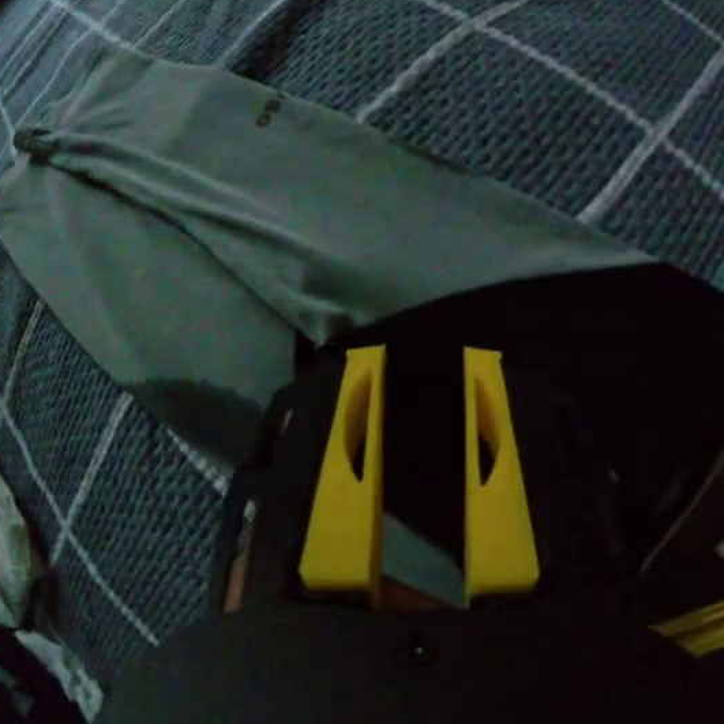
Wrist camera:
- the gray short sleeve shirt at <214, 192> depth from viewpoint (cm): 27.8
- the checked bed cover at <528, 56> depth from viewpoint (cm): 23.7
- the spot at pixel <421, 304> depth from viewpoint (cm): 23.8
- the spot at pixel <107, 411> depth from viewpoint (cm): 30.5
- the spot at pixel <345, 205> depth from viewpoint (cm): 25.9
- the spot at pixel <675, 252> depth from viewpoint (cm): 20.4
